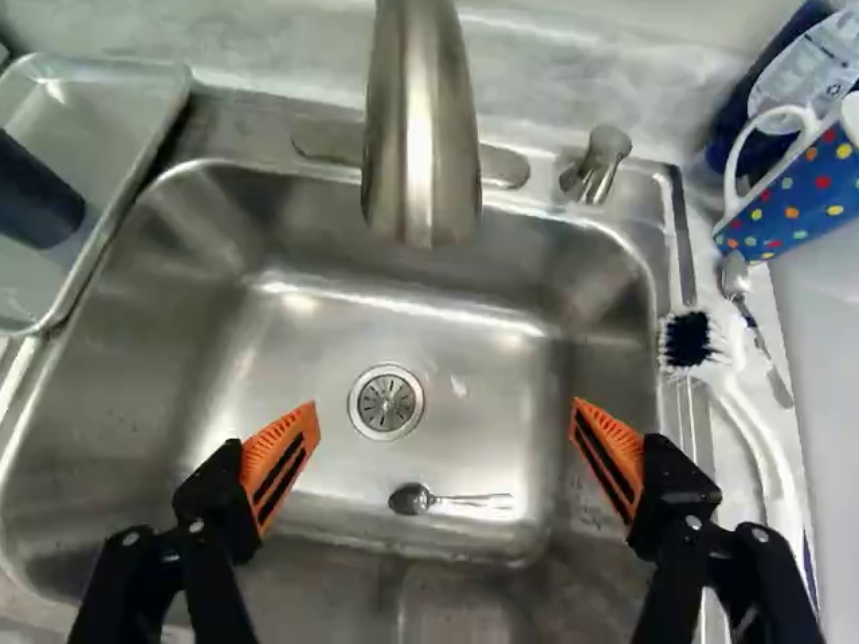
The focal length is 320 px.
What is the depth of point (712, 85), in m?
0.32
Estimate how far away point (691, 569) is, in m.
0.09
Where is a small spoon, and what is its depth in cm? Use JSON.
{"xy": [412, 499], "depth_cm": 42.6}
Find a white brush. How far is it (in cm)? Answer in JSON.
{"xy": [752, 430], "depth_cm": 26.4}
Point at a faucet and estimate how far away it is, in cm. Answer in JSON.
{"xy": [423, 149], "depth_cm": 11.6}
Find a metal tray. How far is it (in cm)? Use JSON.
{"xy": [118, 116], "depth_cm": 34.4}
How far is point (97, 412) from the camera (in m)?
0.32
